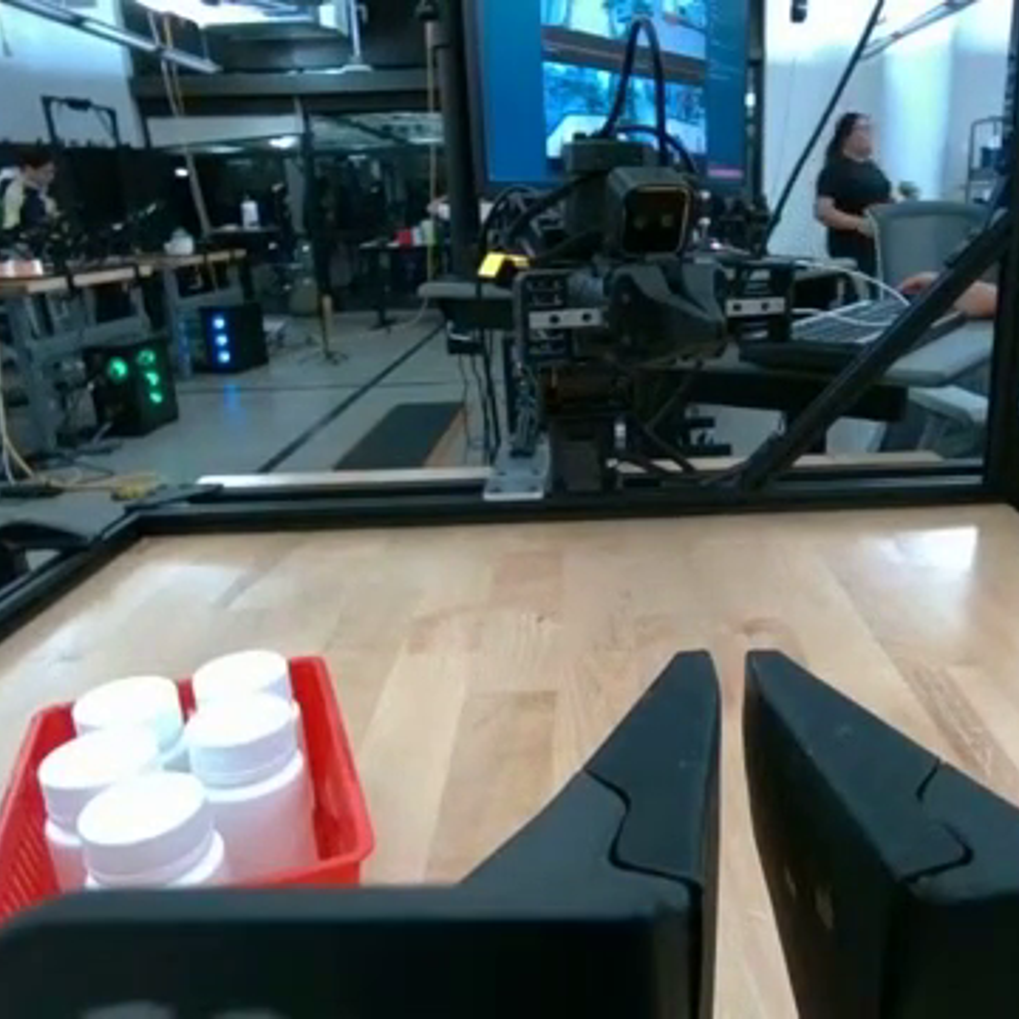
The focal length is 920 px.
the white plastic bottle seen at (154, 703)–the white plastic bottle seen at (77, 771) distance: 5 cm
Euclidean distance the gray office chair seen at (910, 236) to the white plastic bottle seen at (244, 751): 196 cm
